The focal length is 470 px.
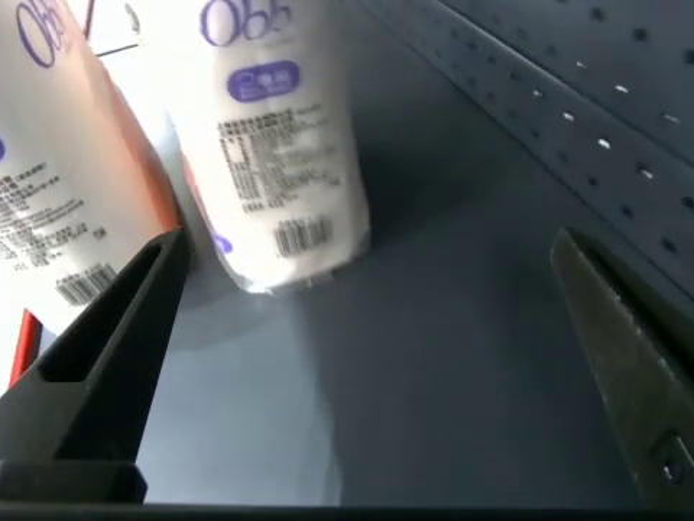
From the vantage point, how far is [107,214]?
0.669ft

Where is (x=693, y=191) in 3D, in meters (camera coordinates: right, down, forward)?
(0.143, -0.028, 0.199)

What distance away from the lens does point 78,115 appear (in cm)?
18.7

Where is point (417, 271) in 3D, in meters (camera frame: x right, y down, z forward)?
(0.035, 0.006, 0.242)

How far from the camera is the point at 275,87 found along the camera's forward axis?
16.8 centimetres

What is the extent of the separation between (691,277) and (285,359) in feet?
0.600

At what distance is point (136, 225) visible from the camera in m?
0.220

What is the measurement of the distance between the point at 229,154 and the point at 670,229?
0.639 ft

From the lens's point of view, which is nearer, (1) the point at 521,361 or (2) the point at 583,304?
(2) the point at 583,304

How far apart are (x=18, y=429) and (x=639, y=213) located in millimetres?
250

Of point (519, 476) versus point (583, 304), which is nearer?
point (583, 304)

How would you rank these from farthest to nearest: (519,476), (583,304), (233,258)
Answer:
(233,258) → (519,476) → (583,304)

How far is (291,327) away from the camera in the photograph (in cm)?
22.8

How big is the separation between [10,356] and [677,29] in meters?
0.337

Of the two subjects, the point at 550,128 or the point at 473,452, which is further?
the point at 550,128

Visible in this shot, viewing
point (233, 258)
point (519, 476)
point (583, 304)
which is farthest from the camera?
point (233, 258)

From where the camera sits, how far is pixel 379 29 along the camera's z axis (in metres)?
0.407

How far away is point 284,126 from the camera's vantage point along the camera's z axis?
17.9cm

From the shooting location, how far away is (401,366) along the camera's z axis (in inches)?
8.18

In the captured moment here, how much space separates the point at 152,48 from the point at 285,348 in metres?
0.134

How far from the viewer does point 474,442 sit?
18.3 centimetres

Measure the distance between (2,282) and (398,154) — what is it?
8.74 inches

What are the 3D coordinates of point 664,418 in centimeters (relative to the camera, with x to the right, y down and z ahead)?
(5.3, 2.7, 8.1)
